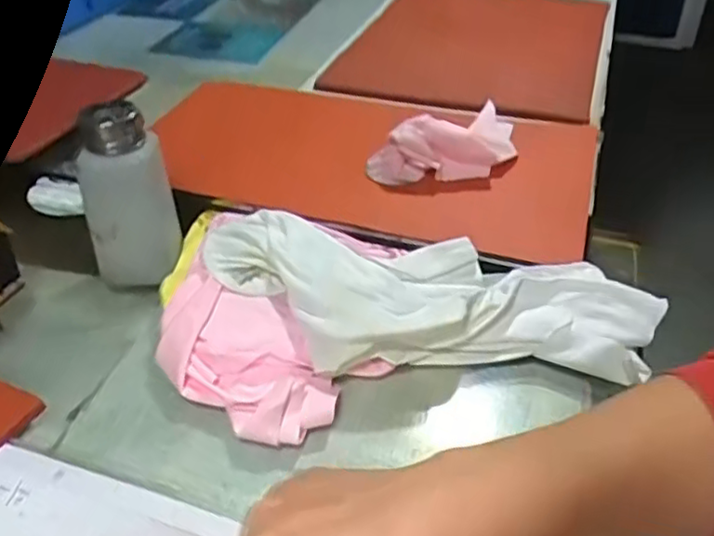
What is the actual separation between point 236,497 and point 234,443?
35 millimetres

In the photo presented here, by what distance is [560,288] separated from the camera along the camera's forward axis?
0.45m

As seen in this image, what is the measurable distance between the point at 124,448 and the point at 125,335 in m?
0.10

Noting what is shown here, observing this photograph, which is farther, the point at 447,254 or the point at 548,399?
the point at 447,254

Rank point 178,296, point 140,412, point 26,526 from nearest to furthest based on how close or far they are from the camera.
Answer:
point 26,526, point 140,412, point 178,296

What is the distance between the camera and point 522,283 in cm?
44.9

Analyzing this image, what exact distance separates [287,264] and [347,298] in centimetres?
5.4

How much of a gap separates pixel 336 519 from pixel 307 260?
249mm

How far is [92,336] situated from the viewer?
0.46 meters

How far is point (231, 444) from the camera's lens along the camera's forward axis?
0.38 metres

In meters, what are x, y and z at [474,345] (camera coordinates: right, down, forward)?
(0.076, 0.050, 0.430)

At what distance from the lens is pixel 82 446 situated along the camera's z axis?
15.12 inches

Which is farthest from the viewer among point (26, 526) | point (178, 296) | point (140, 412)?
point (178, 296)

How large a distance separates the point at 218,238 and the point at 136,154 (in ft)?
0.27

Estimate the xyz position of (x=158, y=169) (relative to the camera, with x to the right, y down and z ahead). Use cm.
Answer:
(-14.0, -6.9, 46.8)

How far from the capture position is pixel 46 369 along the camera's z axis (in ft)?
1.44

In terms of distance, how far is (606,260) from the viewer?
0.57 m

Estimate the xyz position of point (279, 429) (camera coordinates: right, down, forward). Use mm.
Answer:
(-44, 91, 374)

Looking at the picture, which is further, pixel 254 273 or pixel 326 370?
pixel 254 273

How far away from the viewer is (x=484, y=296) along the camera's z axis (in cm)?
44.4

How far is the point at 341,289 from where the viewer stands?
0.44 metres

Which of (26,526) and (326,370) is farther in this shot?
(326,370)

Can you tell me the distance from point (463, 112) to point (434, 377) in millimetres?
341
